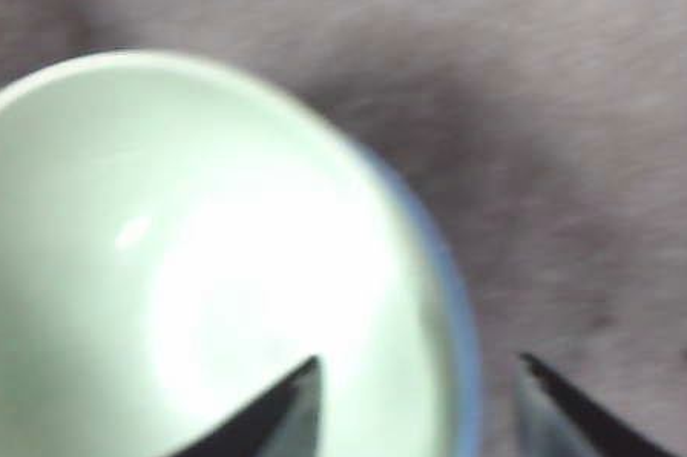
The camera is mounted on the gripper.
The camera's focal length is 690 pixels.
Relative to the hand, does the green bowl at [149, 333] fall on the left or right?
left

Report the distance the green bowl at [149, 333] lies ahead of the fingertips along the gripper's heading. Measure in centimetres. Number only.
6

